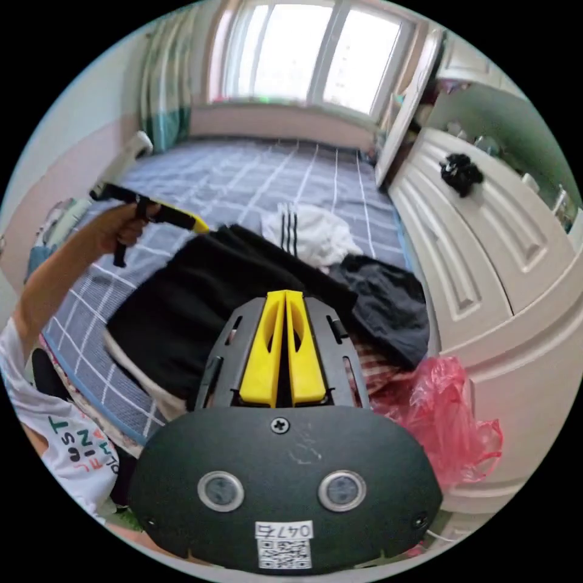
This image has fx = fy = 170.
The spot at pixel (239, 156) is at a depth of 0.991 metres.
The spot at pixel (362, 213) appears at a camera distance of 0.782 metres.
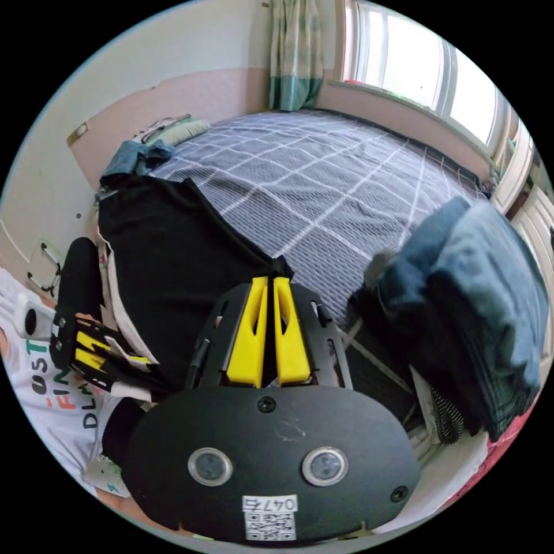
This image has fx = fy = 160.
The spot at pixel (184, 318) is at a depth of 0.262 metres.
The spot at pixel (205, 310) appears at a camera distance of 0.269 metres.
